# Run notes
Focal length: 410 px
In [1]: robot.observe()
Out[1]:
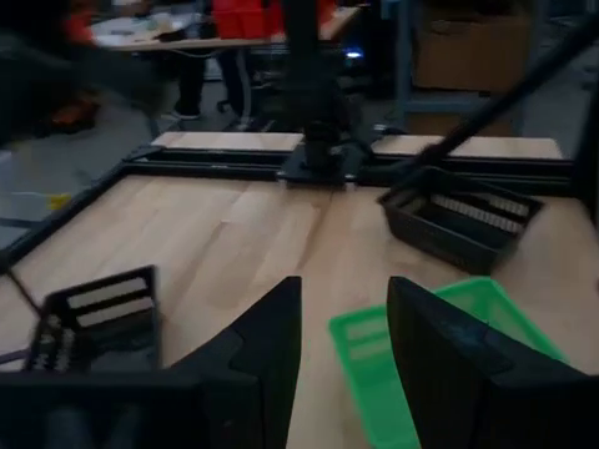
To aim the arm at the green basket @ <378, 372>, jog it 4.7 centimeters to the right and 18.6 centimeters down.
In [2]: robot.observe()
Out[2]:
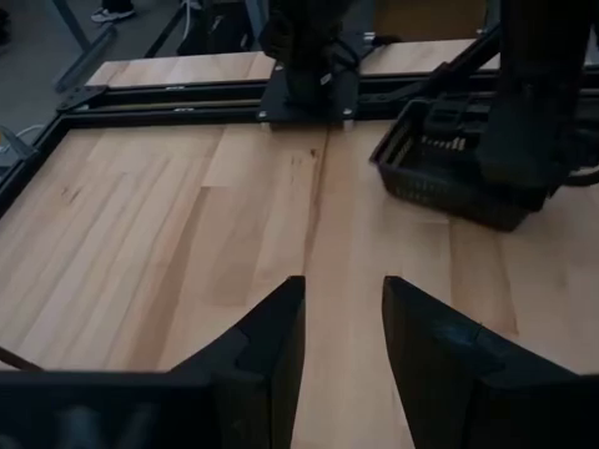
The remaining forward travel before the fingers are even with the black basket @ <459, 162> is 28.4 centimeters.
